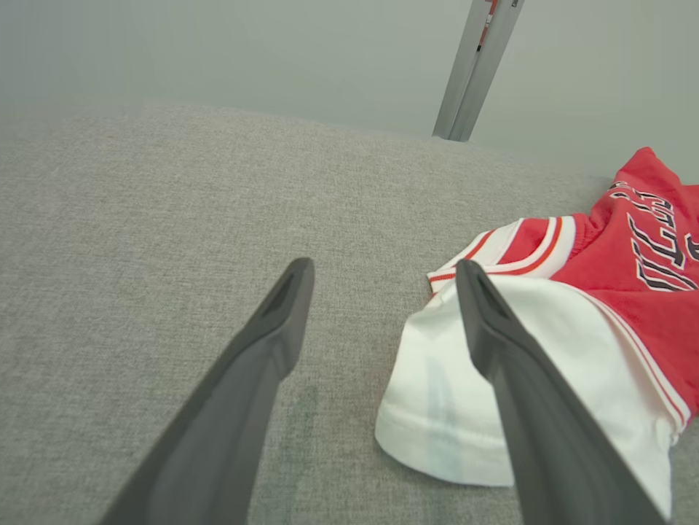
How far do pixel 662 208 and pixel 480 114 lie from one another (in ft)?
1.453

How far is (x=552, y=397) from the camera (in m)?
0.063

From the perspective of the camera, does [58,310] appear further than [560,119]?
No

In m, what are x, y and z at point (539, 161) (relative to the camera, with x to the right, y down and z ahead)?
(0.199, -0.106, 0.354)

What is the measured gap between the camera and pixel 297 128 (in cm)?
32.4

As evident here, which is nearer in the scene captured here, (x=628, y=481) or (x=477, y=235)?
(x=628, y=481)

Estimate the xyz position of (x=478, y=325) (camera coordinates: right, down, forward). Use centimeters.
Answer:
(3.0, 1.5, 8.1)

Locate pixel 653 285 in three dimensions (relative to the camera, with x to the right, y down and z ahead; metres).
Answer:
(0.184, 0.014, 0.199)

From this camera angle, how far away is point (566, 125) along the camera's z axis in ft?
2.092

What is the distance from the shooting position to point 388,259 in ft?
0.677

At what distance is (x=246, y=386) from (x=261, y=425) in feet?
0.033

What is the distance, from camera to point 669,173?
0.974 feet

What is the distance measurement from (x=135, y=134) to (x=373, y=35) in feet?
1.391

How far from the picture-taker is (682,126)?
0.626 meters

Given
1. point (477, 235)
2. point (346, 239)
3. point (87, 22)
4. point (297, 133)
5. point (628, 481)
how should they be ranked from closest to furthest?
1. point (628, 481)
2. point (346, 239)
3. point (477, 235)
4. point (297, 133)
5. point (87, 22)

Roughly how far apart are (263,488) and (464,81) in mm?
647

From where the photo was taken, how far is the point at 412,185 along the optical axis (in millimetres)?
268

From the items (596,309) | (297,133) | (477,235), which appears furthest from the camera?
(297,133)

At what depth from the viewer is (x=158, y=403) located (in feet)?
0.461

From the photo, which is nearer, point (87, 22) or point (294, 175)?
point (294, 175)

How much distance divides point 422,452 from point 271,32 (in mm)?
613

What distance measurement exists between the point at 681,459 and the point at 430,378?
0.132 m

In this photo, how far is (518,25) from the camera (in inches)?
20.72
